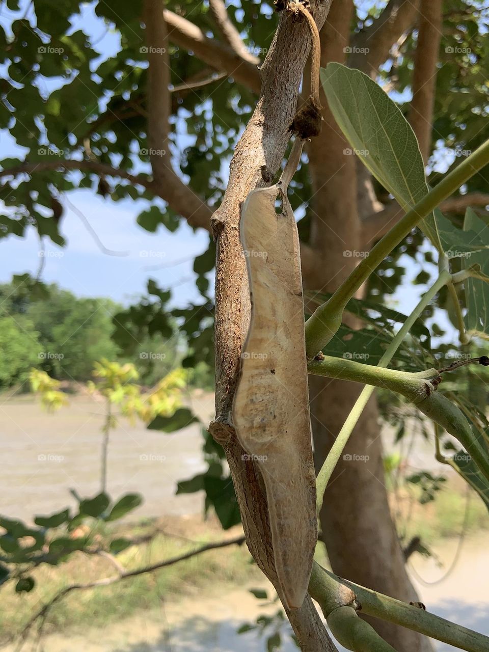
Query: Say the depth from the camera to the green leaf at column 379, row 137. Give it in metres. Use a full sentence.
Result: The depth of the green leaf at column 379, row 137 is 0.257 metres.
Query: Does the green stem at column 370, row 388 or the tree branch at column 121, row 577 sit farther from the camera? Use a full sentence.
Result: When the green stem at column 370, row 388 and the tree branch at column 121, row 577 are compared by camera distance, the farther is the tree branch.
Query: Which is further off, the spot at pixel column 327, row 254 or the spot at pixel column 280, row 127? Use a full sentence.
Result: When the spot at pixel column 327, row 254 and the spot at pixel column 280, row 127 are compared by camera distance, the farther is the spot at pixel column 327, row 254.
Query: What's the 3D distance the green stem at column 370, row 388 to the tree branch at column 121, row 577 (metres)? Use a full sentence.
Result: Measured in 3D, the distance from the green stem at column 370, row 388 to the tree branch at column 121, row 577 is 0.416 metres.
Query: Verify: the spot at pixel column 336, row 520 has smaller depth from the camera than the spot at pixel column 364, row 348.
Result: no
